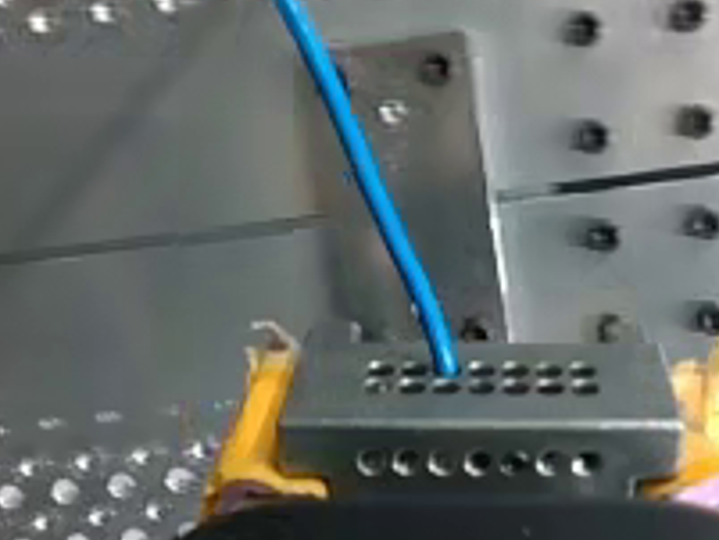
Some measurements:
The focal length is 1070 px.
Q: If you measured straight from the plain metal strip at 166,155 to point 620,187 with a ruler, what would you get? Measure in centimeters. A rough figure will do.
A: About 14cm.
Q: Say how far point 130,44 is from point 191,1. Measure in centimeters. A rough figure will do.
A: About 2cm.
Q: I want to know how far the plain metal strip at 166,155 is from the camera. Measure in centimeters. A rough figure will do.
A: About 36cm.
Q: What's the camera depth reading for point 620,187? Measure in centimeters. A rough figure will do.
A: About 34cm.
